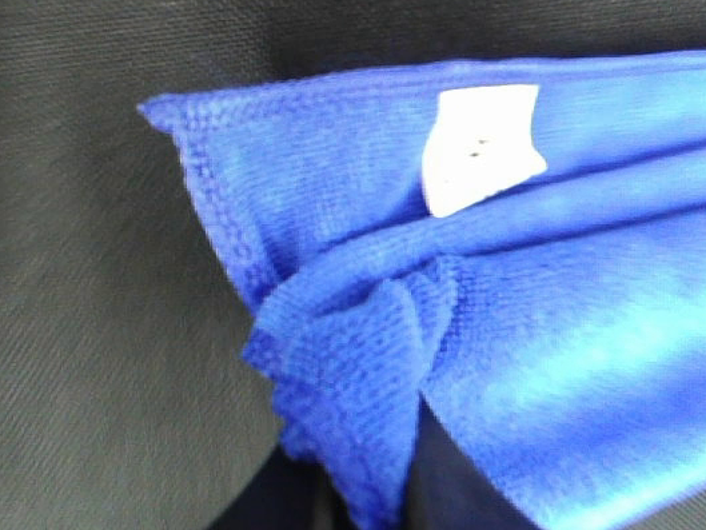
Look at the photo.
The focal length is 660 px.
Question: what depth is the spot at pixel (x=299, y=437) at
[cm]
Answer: 9 centimeters

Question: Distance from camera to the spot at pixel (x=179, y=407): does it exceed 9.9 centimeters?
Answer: yes

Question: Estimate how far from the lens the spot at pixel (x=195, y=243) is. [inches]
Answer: 8 inches

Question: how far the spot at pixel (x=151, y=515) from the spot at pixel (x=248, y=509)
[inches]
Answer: 6 inches

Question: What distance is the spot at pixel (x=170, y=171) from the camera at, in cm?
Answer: 19 centimeters

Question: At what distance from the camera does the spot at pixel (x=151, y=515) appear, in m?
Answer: 0.22 meters

